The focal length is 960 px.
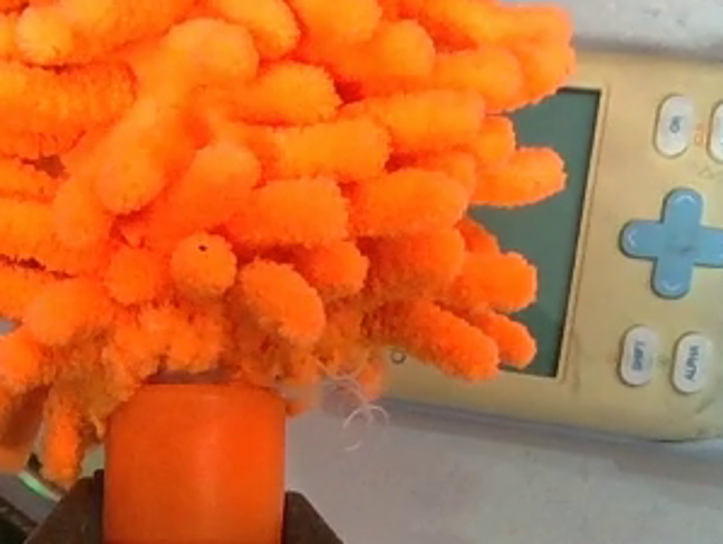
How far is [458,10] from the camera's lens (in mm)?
123

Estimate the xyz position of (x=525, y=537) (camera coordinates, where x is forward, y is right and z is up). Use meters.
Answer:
(0.212, 0.036, -0.058)

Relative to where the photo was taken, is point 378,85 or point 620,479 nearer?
point 378,85

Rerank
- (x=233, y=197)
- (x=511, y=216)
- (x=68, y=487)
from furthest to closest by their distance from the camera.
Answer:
(x=511, y=216)
(x=68, y=487)
(x=233, y=197)

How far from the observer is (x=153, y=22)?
0.376 feet

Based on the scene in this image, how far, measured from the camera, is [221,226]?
110 millimetres

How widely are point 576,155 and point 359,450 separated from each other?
0.253 ft

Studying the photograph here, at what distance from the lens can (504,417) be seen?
204 mm

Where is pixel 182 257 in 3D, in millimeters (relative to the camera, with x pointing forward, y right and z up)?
(107, -20, 2)

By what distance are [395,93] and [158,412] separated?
4.7 centimetres

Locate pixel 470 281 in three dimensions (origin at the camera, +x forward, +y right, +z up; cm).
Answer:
(12.7, 1.3, -0.2)

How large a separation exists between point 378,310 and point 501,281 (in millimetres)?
16

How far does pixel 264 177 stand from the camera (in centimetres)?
11.2

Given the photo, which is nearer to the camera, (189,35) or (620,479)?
(189,35)

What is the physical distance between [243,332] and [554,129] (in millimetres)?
114

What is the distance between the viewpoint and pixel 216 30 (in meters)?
0.113

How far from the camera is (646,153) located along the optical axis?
20.8 centimetres

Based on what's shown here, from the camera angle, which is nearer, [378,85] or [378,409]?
[378,85]

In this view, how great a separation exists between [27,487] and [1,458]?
0.099m

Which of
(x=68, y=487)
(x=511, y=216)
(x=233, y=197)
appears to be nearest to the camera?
(x=233, y=197)

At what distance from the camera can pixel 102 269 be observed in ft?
0.368

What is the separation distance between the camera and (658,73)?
0.211m

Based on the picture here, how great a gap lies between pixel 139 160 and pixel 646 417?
5.14 inches
